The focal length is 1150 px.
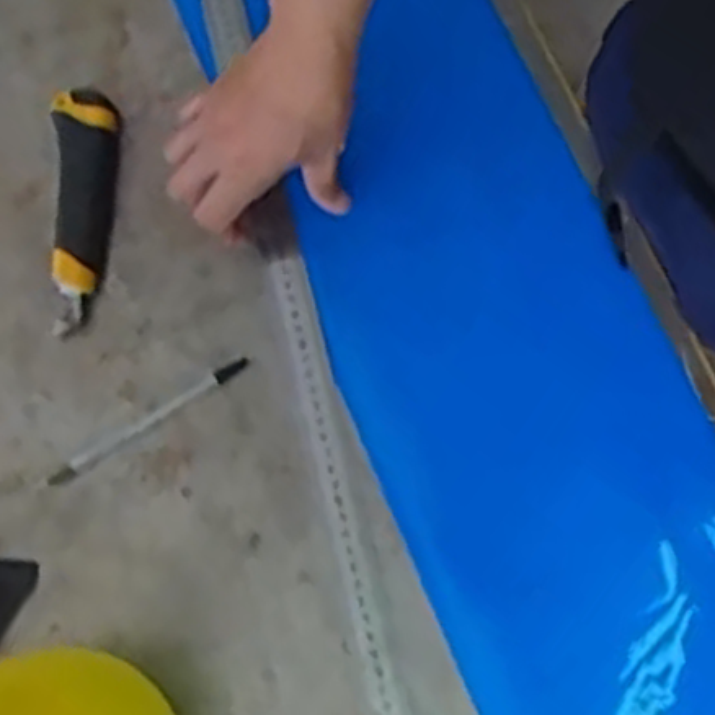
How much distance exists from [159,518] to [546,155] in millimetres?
427

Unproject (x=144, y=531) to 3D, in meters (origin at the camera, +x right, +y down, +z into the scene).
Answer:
(-0.126, 0.102, 0.711)

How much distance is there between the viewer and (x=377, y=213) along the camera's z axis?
32.68 inches

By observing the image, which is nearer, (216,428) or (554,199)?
(216,428)

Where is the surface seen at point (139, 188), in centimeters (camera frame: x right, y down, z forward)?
(-14.1, -11.0, 75.1)

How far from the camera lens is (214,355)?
729 mm

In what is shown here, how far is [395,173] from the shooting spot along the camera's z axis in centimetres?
83.3

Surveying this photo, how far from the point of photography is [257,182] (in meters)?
0.681

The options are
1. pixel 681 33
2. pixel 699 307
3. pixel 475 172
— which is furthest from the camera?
pixel 475 172

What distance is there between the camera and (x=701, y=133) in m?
0.524

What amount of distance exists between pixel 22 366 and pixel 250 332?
5.64 inches

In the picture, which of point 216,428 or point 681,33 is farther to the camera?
point 216,428

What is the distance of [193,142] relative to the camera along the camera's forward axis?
0.699 metres

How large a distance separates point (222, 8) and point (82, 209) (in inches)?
6.69

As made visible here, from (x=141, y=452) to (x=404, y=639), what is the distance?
0.631 ft

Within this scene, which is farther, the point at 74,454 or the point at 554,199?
the point at 554,199

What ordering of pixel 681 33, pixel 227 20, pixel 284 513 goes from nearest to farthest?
pixel 681 33
pixel 284 513
pixel 227 20

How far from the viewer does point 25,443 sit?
28.71 inches

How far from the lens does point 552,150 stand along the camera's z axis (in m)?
0.917

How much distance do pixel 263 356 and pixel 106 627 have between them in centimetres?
18.1

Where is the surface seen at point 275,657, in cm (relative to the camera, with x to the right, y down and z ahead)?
(-4.6, 17.1, 68.9)

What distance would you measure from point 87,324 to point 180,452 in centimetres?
10.5

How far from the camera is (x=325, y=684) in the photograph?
26.91 inches
